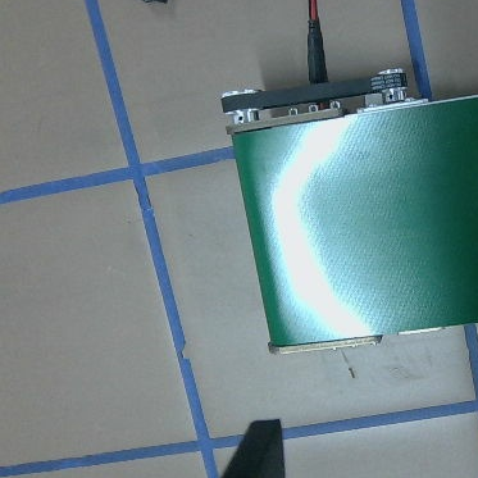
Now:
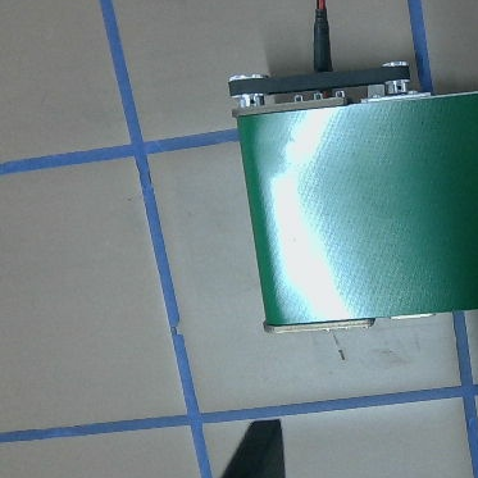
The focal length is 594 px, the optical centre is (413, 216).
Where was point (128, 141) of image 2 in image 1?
[126, 164]
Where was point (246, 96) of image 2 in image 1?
[240, 112]
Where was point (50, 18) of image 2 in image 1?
[43, 44]
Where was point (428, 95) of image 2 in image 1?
[426, 101]
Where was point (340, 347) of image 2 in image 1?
[349, 365]
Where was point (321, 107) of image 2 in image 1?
[316, 119]
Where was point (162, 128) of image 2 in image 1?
[159, 149]
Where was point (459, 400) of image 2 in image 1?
[475, 415]
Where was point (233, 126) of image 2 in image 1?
[230, 143]
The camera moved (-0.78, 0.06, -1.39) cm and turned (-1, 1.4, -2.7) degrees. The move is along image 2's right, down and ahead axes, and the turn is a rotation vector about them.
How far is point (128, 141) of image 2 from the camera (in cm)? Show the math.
Same point in image 1: (126, 164)
Lens distortion: small
With the camera's turn undone = (126, 164) rotated by (1, -1.4, 2.7) degrees = (110, 139)
Disparity in x = 110 - 128 = -18 px
Pixels from centre = 110 - 413 = -303 px
Depth = (focal length * move right - pixels from centre * move ahead) / disparity = (594 * (-0.78) - (-303) * (-1.39)) / (-18) = (-463.32 - 421.17) / (-18) = -884.49 / (-18) = 49.1 cm
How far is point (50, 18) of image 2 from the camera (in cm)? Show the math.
Same point in image 1: (43, 44)
Lens distortion: small
With the camera's turn undone = (43, 44) rotated by (1, -1.4, 2.7) degrees = (29, 12)
Disparity in x = 29 - 50 = -21 px
Pixels from centre = 29 - 413 = -384 px
Depth = (focal length * move right - pixels from centre * move ahead) / disparity = (594 * (-0.78) - (-384) * (-1.39)) / (-21) = (-463.32 - 533.76) / (-21) = -997.08 / (-21) = 47.5 cm
